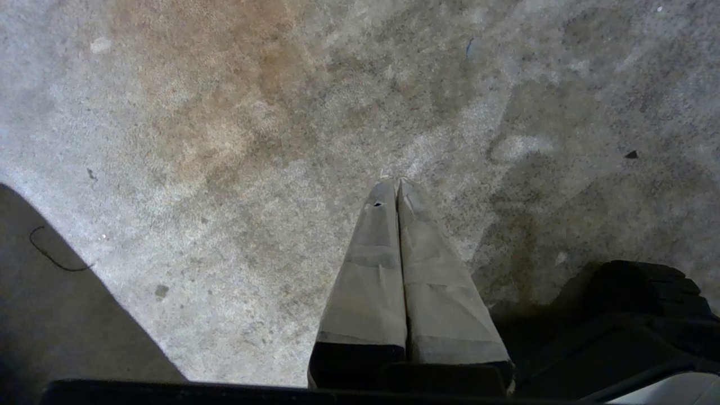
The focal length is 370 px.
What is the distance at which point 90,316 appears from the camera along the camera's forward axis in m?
0.55

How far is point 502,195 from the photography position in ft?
1.54

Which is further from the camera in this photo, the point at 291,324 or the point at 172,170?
the point at 291,324

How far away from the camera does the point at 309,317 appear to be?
1.740 ft

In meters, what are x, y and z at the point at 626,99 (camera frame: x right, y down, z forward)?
(0.319, -0.129, 0.433)

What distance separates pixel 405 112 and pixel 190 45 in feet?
0.90

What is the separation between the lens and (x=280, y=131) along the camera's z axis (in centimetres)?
46.4

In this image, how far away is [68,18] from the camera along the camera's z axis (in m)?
0.44

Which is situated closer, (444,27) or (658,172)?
(444,27)

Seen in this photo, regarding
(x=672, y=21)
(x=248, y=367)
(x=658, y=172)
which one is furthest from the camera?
(x=248, y=367)

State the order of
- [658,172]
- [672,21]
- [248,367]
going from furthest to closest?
[248,367], [658,172], [672,21]

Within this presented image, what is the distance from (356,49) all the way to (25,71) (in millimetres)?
423

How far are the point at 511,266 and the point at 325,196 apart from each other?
271 mm

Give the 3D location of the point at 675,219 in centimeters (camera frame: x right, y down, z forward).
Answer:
(40.9, 1.6, 46.8)

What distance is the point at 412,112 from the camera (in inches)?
17.68

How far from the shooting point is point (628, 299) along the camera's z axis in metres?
0.42

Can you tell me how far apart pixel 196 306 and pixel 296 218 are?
0.687 ft

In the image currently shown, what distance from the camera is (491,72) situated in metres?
0.43

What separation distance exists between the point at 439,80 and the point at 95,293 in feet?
1.89

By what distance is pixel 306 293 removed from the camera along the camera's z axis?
520mm

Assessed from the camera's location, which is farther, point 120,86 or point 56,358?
point 56,358

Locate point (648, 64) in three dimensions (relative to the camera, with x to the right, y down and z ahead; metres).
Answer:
(0.336, -0.167, 0.422)

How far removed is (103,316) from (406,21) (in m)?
0.60
